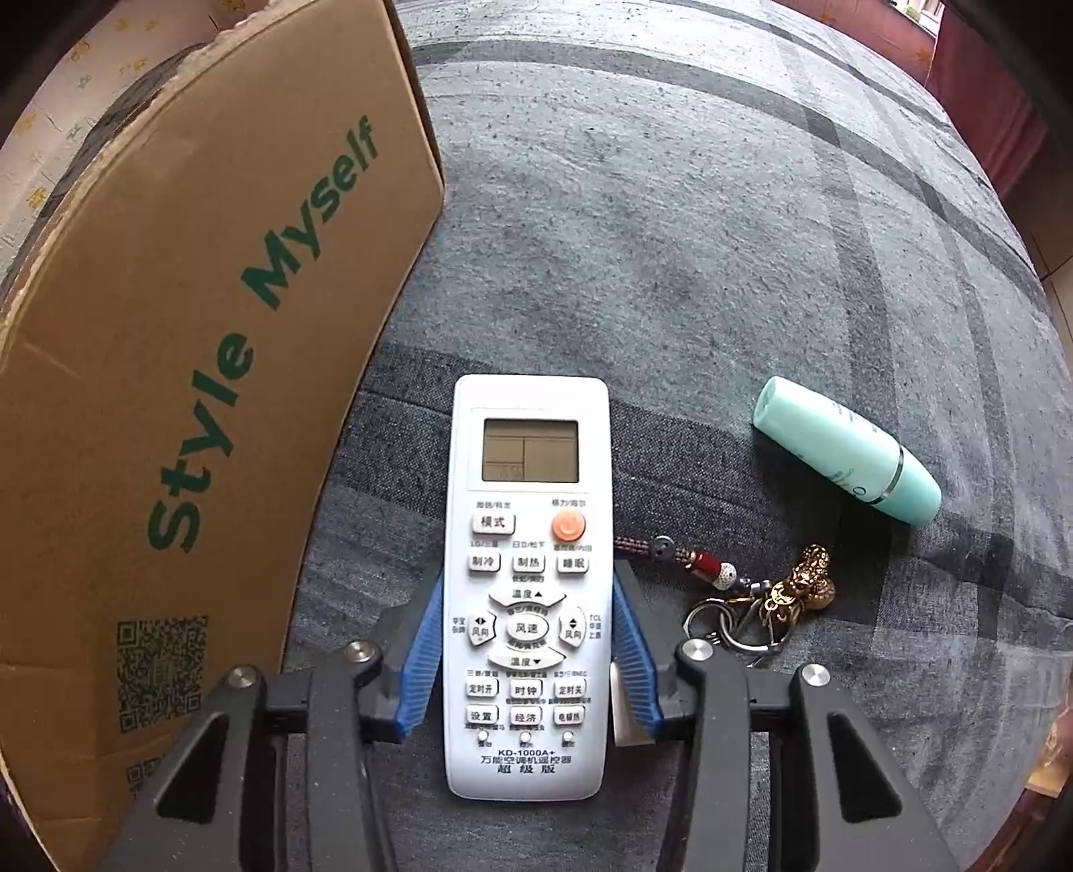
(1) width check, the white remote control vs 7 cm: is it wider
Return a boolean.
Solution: False
